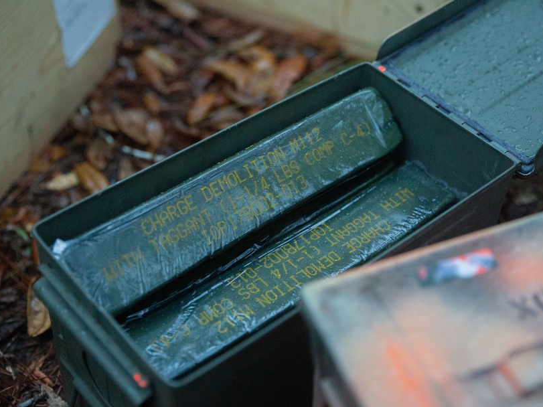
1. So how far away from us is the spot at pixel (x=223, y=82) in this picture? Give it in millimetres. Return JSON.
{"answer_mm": 1020}
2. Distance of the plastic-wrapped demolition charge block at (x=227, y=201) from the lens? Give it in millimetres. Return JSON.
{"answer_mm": 687}
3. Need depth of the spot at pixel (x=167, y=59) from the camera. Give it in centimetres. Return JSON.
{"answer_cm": 104.0}
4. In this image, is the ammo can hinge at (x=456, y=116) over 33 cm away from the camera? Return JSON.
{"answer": true}
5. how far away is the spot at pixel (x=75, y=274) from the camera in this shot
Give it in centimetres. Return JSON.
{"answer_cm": 63.9}
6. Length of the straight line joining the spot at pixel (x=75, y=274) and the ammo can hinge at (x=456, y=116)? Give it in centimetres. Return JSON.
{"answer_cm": 29.2}
